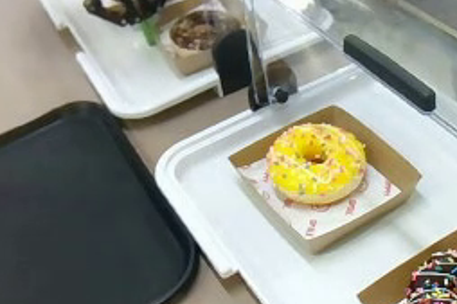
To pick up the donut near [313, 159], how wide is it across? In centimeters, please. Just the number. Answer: 8.9
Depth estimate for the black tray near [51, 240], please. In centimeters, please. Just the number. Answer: 61.6
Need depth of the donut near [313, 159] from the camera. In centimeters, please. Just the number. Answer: 62.5
